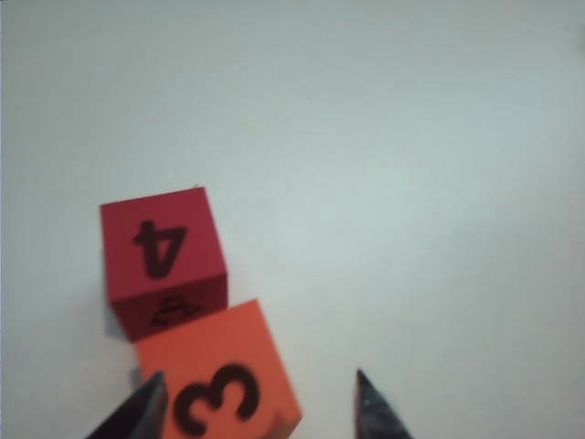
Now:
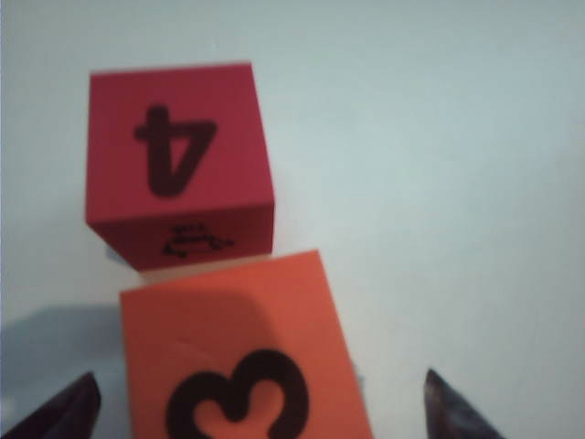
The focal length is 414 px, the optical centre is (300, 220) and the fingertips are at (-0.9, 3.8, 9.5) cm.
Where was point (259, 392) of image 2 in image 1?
[228, 390]
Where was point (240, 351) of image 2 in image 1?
[215, 367]
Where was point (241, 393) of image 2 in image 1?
[217, 392]
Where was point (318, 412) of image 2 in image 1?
[265, 396]
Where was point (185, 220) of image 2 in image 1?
[171, 292]
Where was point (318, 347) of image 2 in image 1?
[261, 357]
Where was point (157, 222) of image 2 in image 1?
[153, 296]
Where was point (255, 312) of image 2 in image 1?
[221, 341]
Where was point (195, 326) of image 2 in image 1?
[185, 355]
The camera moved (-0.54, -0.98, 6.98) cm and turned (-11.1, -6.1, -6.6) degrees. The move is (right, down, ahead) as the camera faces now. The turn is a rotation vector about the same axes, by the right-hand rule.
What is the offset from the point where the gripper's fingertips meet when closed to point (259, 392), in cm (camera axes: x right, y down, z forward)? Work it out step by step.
Same point in image 1: (228, 390)
Lens distortion: small
Without the rotation = (228, 390) rotated by (11.1, 6.1, 6.6) degrees = (262, 294)
Parallax in y = 294 - 392 = -98 px
Pixels from centre = 294 - 220 = 74 px
Depth = (focal length * move down - pixels from centre * move ahead) / parallax = (414 * (-0.98) - 74 * 6.98) / (-98) = (-405.72 - 516.52) / (-98) = -922.24 / (-98) = 9.4 cm
Right of the camera = (x - centre x) * depth / focal length = (259 - 300) * 9.4 / 414 = -0.9 cm
Down from the camera = (y - centre y) * depth / focal length = (392 - 220) * 9.4 / 414 = 3.9 cm
From the fingertips = (right, down, depth) - fingertips = (-0.9, 3.9, 9.4) - (-0.9, 3.8, 9.5) = (0.0, 0.1, -0.1) cm
Between the fingers? yes
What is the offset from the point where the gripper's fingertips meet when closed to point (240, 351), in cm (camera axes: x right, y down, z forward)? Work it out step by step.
Same point in image 1: (215, 367)
Lens distortion: small
Without the rotation = (215, 367) rotated by (11.1, 6.1, 6.6) degrees = (252, 272)
Parallax in y = 272 - 351 = -79 px
Pixels from centre = 272 - 220 = 52 px
Depth = (focal length * move down - pixels from centre * move ahead) / parallax = (414 * (-0.98) - 52 * 6.98) / (-79) = (-405.72 - 362.96) / (-79) = -768.68 / (-79) = 9.7 cm
Right of the camera = (x - centre x) * depth / focal length = (240 - 300) * 9.7 / 414 = -1.4 cm
Down from the camera = (y - centre y) * depth / focal length = (351 - 220) * 9.7 / 414 = 3.1 cm
From the fingertips = (right, down, depth) - fingertips = (-1.4, 3.1, 9.7) - (-0.9, 3.8, 9.5) = (-0.5, -0.7, 0.2) cm
Between the fingers? maybe
